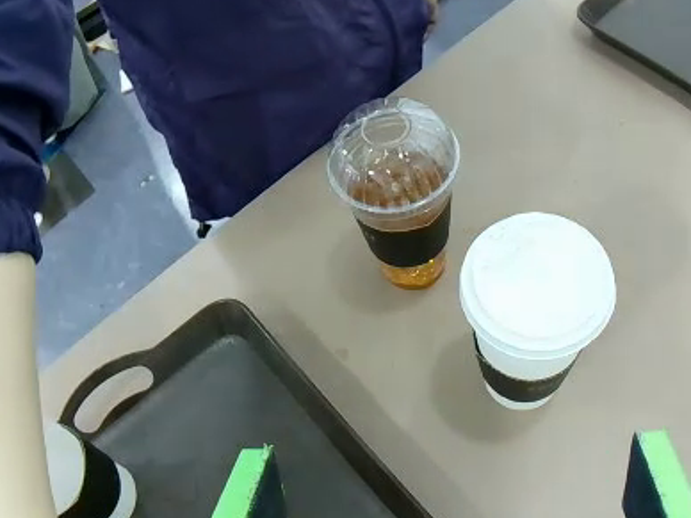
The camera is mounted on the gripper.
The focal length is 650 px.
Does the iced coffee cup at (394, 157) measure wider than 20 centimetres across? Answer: no
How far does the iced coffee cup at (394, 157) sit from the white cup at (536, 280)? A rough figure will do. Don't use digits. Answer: fourteen centimetres
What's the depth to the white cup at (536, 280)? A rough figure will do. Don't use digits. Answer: thirty-five centimetres
